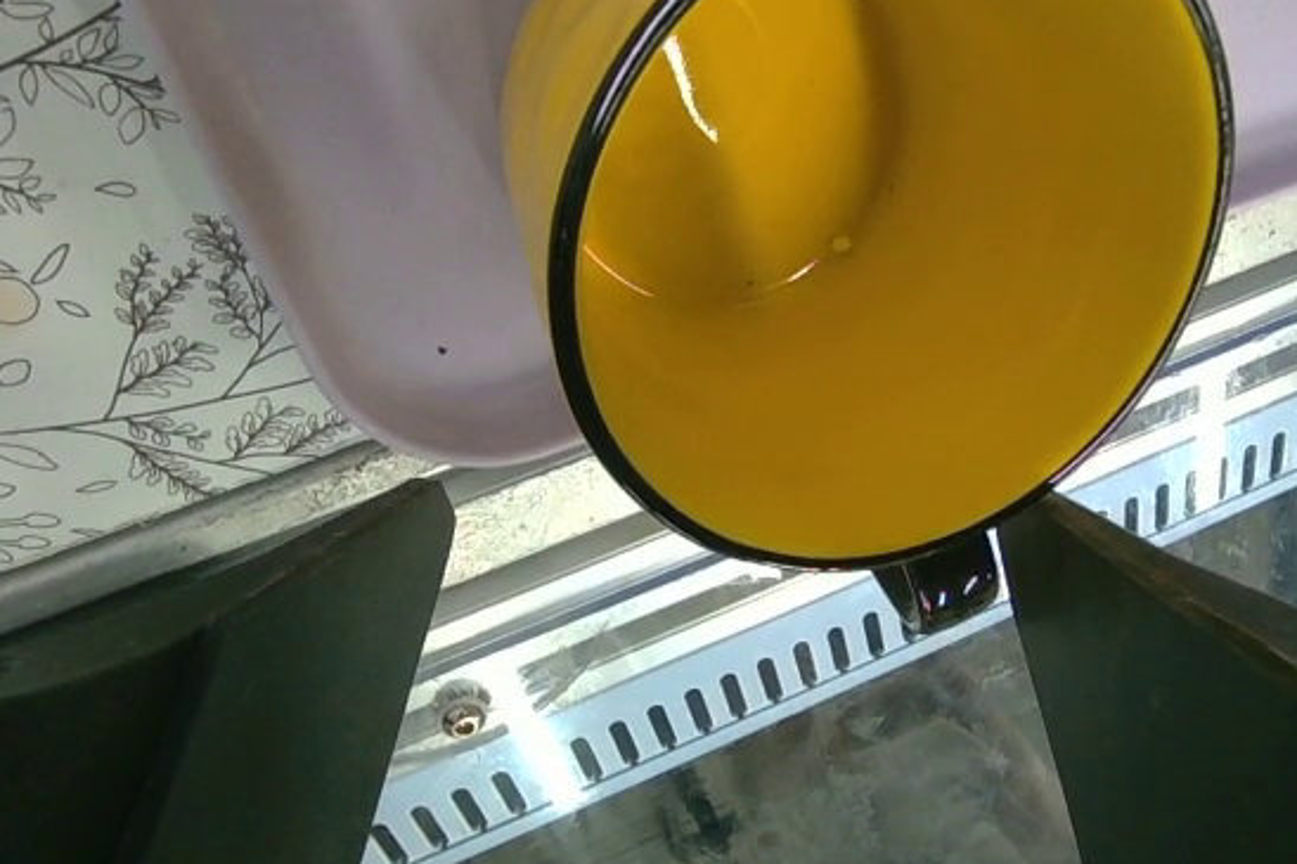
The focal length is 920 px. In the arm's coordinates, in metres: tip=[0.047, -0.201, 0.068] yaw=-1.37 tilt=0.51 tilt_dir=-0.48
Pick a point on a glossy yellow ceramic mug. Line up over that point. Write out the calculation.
Glossy yellow ceramic mug: pixel (872, 129)
Going straight down, the gripper lands at: (634, 354)
Gap right in the image ≈ 0.045 m
Gap up in the image ≈ 0.048 m
Image right, in the arm's axes = (cos(yaw), sin(yaw)) = (cos(-1.37), sin(-1.37)) = (0.199, -0.980)
Image up, in the arm's axes = (-sin(yaw), cos(yaw)) = (0.980, 0.199)
Move = gap right * image right + gap up * image up = 0.045 * (0.199, -0.980) + 0.048 * (0.980, 0.199) = (0.056, -0.035) m
Goal = tip + move = (0.047, -0.201) + (0.056, -0.035) = (0.103, -0.236) m
Distance to move = sqrt(0.056^2 + (-0.035)^2) = 0.066 m
Lined up already (within 0.02 m)? 0.066 >= 0.02, so no
